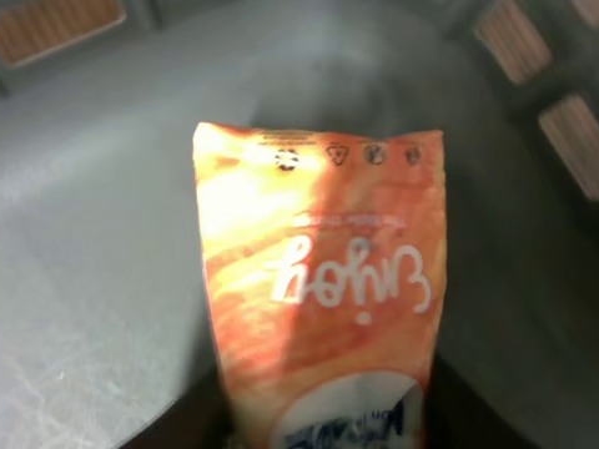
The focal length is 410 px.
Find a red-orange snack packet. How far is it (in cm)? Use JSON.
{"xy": [323, 217], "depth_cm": 6.8}
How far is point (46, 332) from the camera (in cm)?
9.1
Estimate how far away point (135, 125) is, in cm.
9.8
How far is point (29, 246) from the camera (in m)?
0.092
